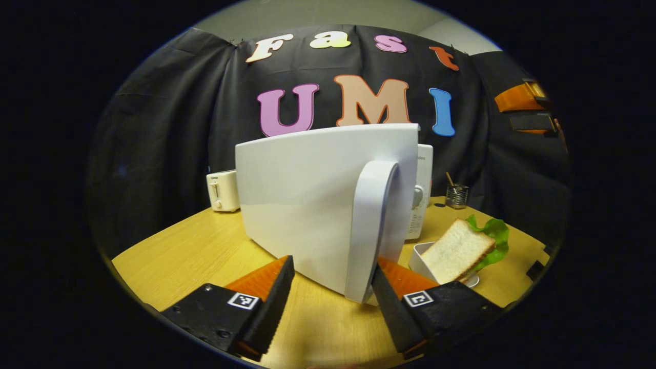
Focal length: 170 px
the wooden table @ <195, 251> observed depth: 24.1 cm
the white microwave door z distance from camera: 15.4 cm
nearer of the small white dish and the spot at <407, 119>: the small white dish
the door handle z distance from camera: 9.5 cm
